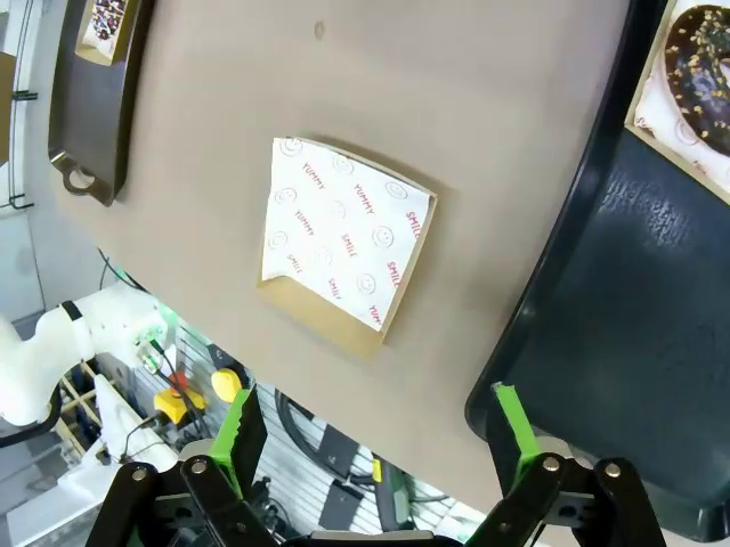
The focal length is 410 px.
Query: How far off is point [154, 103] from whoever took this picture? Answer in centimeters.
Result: ~41.1 cm
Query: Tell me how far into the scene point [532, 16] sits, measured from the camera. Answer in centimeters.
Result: ~21.9 cm
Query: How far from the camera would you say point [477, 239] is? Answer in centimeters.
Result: ~28.6 cm
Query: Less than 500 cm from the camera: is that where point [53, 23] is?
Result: yes
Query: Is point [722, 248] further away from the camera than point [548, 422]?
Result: no
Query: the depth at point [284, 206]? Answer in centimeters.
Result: ~32.9 cm
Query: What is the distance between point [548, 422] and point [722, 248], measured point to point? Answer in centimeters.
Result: ~18.5 cm
